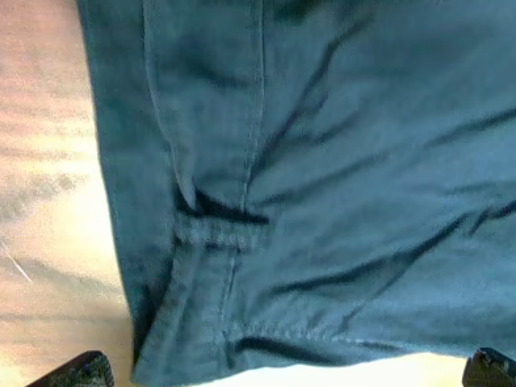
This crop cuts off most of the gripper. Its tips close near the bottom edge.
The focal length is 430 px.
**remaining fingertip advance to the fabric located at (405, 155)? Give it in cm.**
11.9 cm

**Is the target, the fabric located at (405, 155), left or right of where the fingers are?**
right

